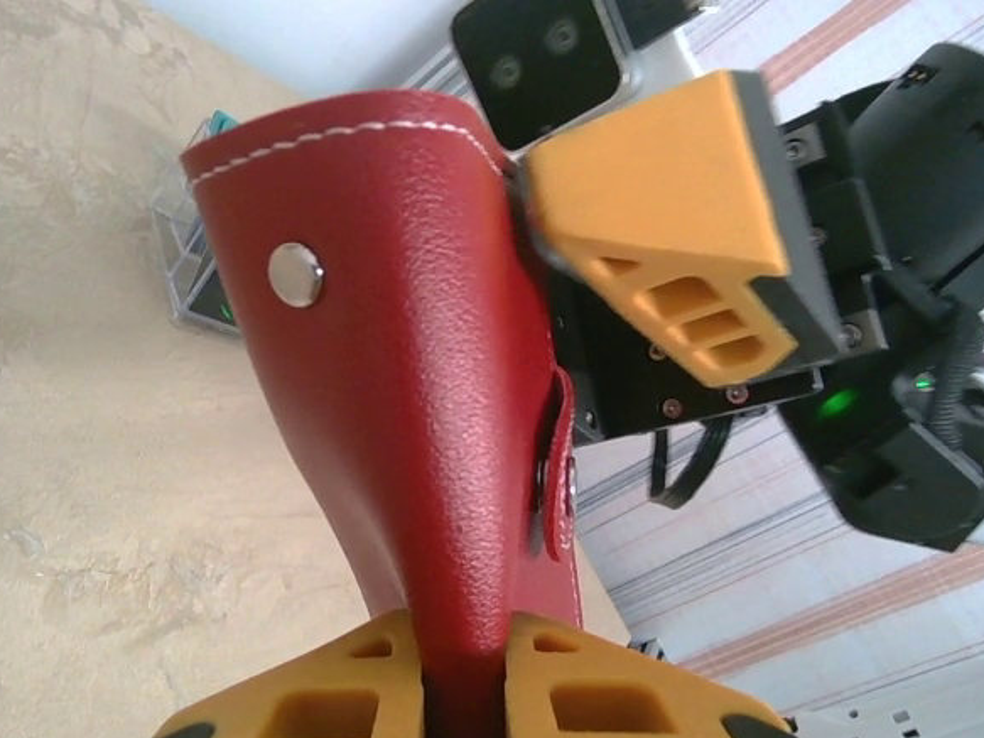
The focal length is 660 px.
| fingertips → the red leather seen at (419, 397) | 4.1 cm. |
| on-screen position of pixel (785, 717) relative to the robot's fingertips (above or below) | Below. |
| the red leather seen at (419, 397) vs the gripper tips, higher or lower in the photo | Higher. |
